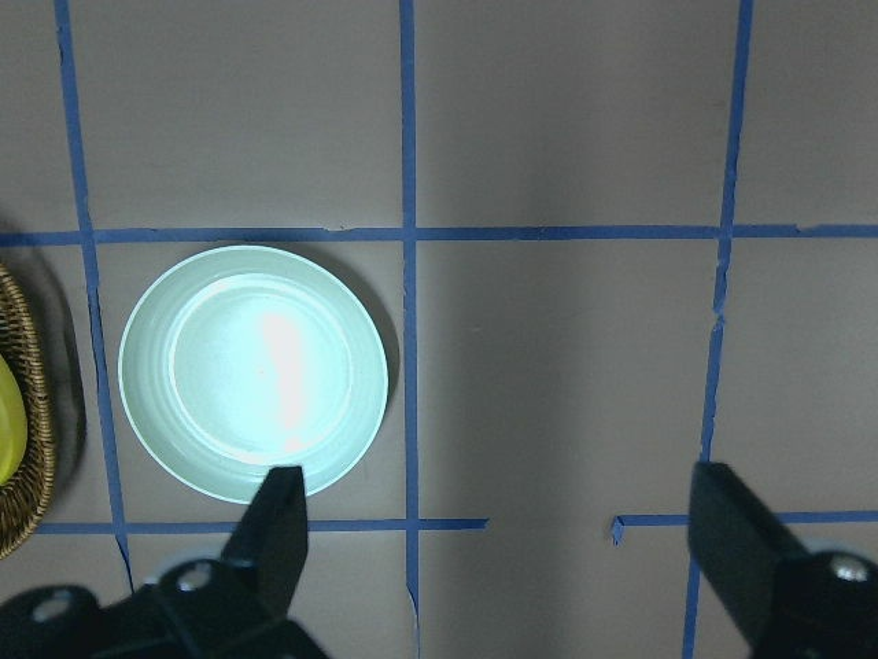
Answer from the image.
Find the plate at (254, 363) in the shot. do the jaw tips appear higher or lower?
lower
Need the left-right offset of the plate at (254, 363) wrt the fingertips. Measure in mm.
169 mm to the left
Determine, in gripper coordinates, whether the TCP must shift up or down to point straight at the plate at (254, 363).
down
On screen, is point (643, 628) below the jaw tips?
yes
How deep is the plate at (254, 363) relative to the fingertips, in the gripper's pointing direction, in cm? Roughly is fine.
33 cm
